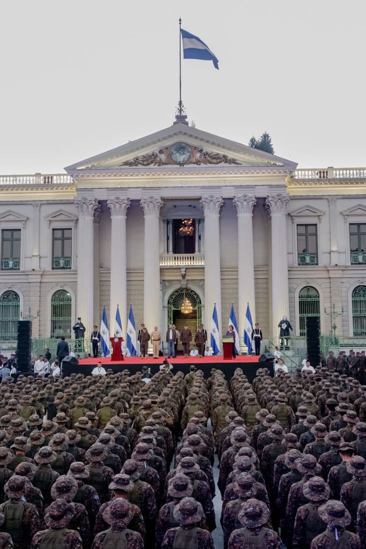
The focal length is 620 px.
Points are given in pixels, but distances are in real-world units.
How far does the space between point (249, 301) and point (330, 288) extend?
5925 millimetres

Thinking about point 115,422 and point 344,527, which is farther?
point 115,422

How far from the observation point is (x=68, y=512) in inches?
222

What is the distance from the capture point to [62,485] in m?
6.10

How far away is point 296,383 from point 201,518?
1013 cm

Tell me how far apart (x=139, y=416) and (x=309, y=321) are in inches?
577

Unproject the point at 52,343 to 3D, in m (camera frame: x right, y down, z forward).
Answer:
(-7.72, 4.11, 36.53)

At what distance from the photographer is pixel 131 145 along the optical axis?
35.9m

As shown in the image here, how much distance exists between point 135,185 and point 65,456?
29.0 meters

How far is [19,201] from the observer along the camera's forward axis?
130 feet

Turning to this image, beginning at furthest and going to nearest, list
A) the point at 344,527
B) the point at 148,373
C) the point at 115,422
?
the point at 148,373 → the point at 115,422 → the point at 344,527

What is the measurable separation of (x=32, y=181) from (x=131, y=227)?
298 inches

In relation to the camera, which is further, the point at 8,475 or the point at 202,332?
the point at 202,332

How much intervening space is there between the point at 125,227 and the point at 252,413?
25657 mm

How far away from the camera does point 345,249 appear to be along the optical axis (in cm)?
3856

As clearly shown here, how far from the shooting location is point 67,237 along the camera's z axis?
129 ft

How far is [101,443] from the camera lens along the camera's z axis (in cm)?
834

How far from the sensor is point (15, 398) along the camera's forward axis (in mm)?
14133

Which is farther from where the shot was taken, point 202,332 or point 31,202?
point 31,202

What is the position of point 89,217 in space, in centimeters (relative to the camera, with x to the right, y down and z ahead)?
(-552, -335, 3650)

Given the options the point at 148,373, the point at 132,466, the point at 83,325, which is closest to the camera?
the point at 132,466

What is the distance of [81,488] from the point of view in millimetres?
6938

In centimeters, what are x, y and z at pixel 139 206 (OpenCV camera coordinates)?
(-276, -425, 3866)
